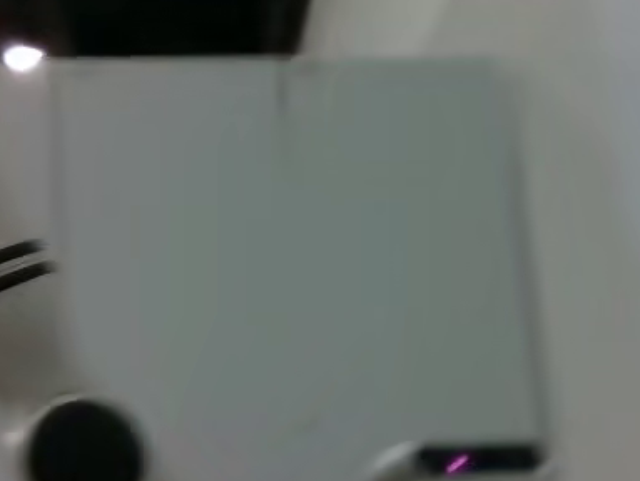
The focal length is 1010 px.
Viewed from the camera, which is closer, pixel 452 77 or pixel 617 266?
pixel 617 266

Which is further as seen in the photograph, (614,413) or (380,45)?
(380,45)

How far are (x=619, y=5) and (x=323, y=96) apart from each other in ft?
1.726

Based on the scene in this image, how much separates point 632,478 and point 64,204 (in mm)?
842

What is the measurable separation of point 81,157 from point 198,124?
0.173 metres

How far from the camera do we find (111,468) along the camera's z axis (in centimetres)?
53.4

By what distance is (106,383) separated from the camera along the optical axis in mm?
1381

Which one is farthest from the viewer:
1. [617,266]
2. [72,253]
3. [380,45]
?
[380,45]

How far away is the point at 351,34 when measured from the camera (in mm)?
2498

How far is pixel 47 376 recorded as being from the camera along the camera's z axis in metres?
0.550

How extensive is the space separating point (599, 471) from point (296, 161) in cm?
61.2

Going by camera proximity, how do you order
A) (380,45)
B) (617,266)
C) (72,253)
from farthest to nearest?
(380,45)
(72,253)
(617,266)

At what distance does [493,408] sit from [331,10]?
157.5 centimetres

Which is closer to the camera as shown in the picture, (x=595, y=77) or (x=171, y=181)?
(x=595, y=77)

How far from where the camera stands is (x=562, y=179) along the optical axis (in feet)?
4.229

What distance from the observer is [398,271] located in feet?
4.761

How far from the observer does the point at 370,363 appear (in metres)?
1.413

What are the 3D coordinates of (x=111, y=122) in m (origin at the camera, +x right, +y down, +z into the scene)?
(-0.300, -0.168, 1.485)

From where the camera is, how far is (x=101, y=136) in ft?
4.848

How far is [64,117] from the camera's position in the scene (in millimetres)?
1480

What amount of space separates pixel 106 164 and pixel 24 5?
9.105 ft

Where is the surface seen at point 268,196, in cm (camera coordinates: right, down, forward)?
(-7.5, -6.4, 147.2)

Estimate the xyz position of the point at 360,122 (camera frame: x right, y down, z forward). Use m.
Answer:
(0.060, -0.175, 1.513)
